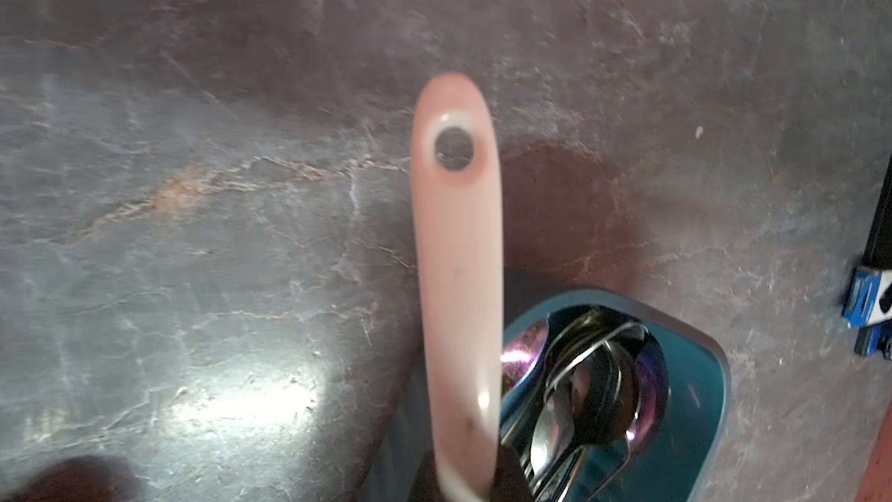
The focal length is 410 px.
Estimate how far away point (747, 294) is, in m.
0.316
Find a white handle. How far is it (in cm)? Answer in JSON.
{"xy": [454, 199], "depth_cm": 6.4}
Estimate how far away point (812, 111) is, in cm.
29.9
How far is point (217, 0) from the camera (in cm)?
14.1
